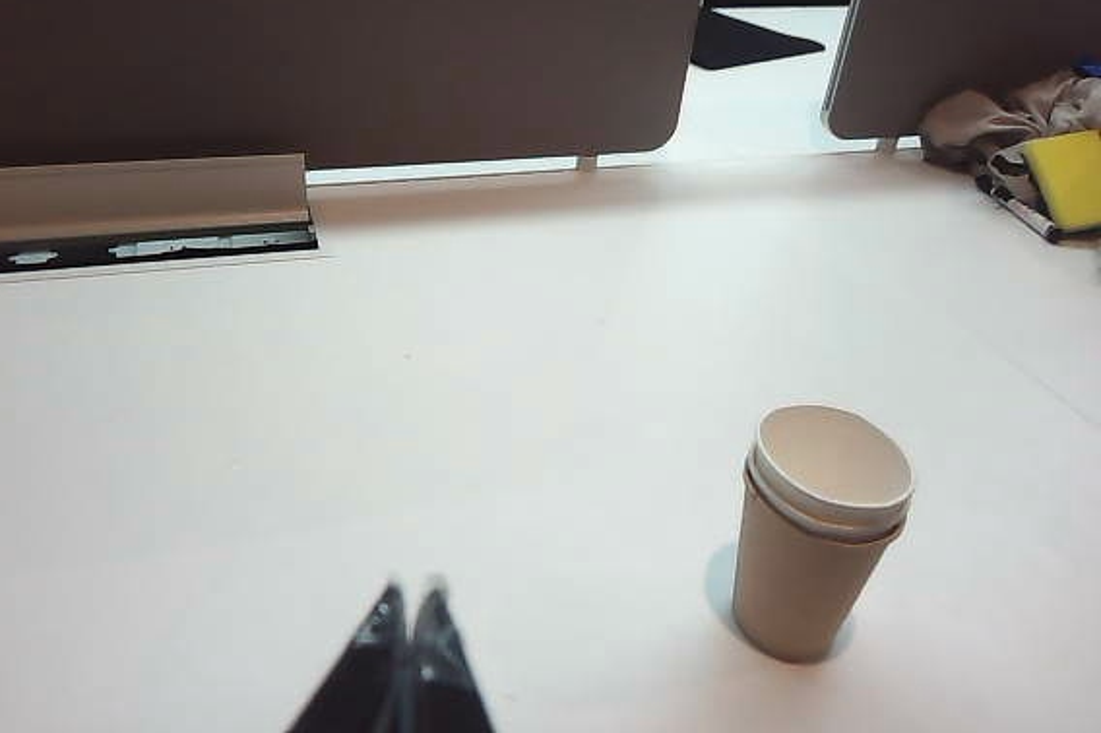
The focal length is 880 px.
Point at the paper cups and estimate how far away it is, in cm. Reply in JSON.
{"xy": [817, 536], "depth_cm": 40.4}
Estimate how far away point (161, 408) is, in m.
0.60
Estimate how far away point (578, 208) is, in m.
0.92
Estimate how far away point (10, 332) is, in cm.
66.3
